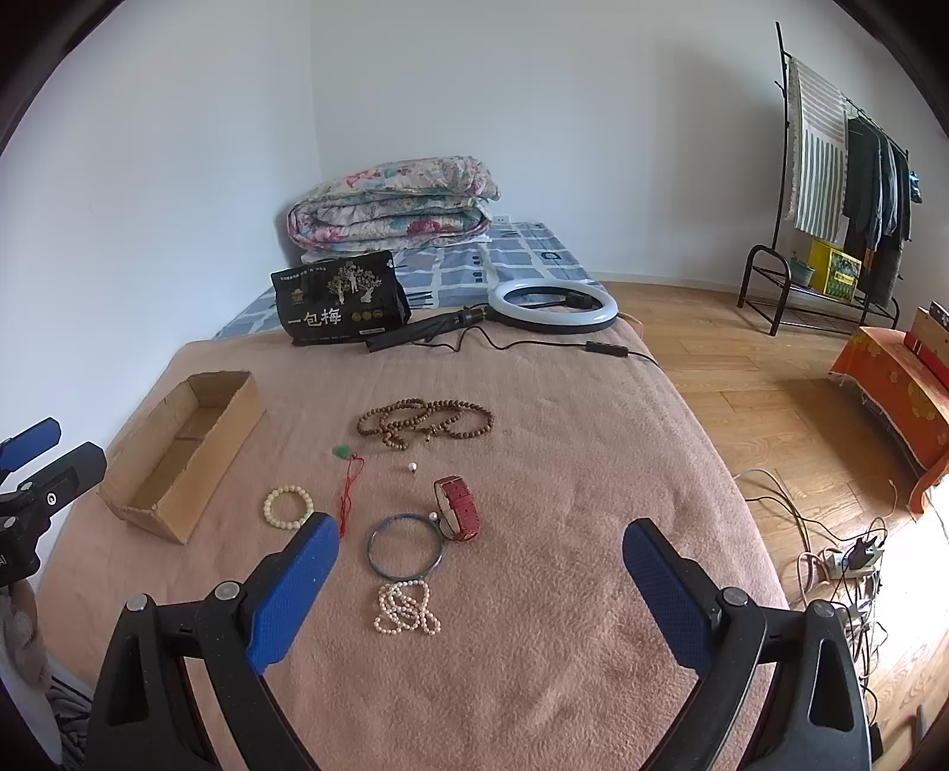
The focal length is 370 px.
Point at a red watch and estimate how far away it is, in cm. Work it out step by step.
Location: (456, 502)
Opposite edges: (452, 475), (462, 540)
Size in pixels = sqrt((462 - 452)^2 + (540 - 475)^2) = 66 px
Actual size ≈ 5.5 cm
Depth = focal length * actual size / size in pixels = 370 * 5.5 / 66 = 30.8 cm
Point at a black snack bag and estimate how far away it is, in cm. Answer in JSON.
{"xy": [347, 298], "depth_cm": 56.8}
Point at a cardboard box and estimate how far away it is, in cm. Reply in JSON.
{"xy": [166, 470], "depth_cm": 37.2}
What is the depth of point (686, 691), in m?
0.18
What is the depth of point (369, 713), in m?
0.19
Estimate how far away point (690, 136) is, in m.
1.18
